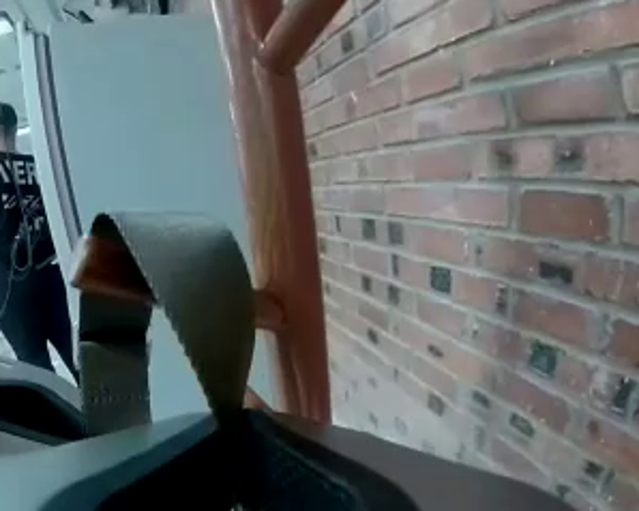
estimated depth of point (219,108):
65.7 centimeters.
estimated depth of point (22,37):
40.4 centimeters.
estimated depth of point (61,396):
13.0 centimeters.
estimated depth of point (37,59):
43.6 centimeters.
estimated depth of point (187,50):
59.4 centimeters.
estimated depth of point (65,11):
185.7 centimeters.
